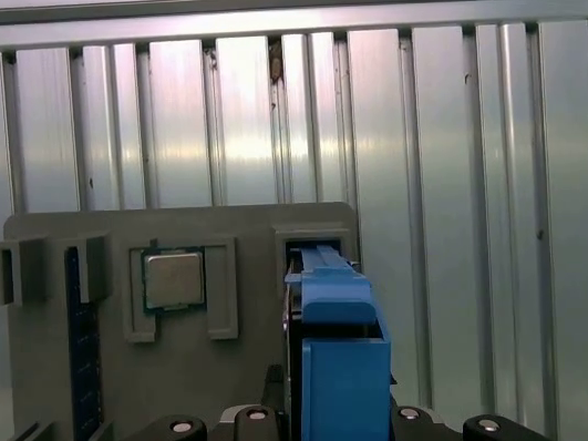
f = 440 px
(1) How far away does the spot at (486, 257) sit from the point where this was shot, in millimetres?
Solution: 275 millimetres
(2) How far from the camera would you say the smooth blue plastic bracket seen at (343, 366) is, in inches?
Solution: 4.2 inches
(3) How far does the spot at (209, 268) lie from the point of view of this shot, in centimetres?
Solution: 25.3 centimetres
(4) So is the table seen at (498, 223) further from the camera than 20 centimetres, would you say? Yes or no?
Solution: yes
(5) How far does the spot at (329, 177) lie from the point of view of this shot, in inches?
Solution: 10.6 inches
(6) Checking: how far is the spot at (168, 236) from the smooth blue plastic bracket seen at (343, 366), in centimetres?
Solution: 17.6 centimetres
